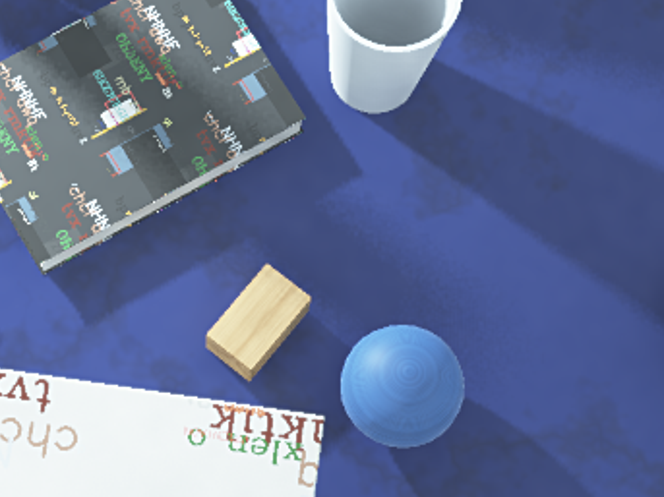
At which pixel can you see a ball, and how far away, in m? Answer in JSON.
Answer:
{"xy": [401, 385], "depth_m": 0.972}

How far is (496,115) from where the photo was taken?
1.095 m

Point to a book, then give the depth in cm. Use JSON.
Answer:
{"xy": [122, 115], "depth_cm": 105.3}

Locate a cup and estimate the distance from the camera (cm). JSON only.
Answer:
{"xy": [388, 8], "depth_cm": 107.0}

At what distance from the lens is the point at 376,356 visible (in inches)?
38.62

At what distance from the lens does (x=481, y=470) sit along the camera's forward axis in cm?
102.9

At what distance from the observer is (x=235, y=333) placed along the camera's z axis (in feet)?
3.323
